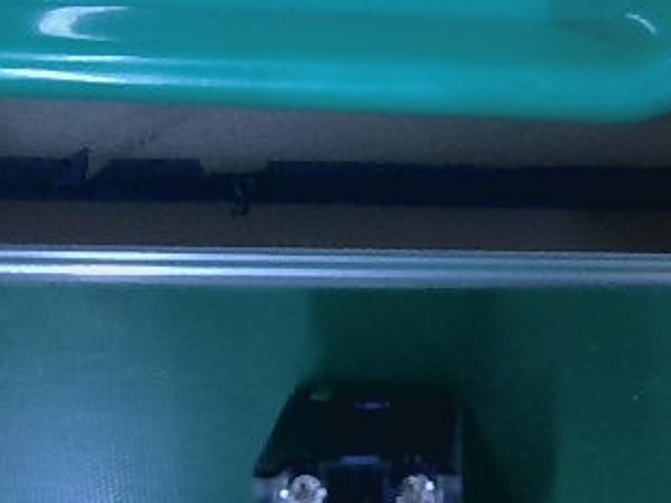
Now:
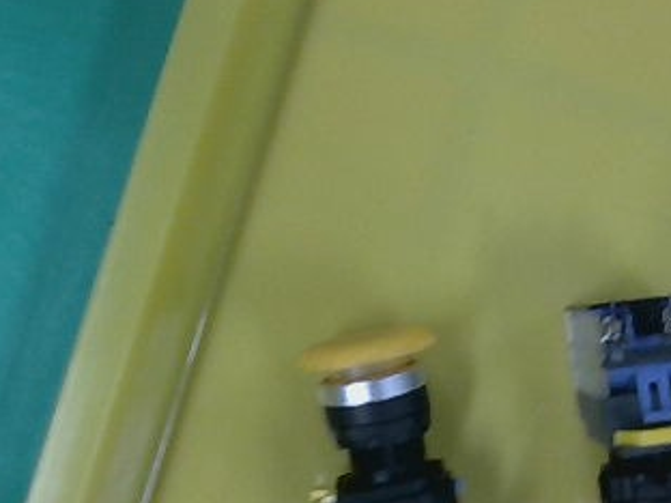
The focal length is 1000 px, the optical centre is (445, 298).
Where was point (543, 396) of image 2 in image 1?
out of view
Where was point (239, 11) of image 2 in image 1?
out of view
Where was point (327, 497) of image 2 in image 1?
out of view
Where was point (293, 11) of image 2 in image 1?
out of view
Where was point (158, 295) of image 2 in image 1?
out of view
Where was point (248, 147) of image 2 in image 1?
out of view
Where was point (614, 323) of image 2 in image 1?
out of view
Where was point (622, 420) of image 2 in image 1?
out of view
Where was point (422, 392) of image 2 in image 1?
out of view
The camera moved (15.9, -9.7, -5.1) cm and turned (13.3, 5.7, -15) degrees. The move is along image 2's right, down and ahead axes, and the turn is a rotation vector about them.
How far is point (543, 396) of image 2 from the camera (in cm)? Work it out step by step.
Match in image 1: out of view, so can't triangulate
Depth ≈ 29.1 cm
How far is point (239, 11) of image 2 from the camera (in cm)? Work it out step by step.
Match in image 1: out of view, so can't triangulate
Depth ≈ 26.0 cm
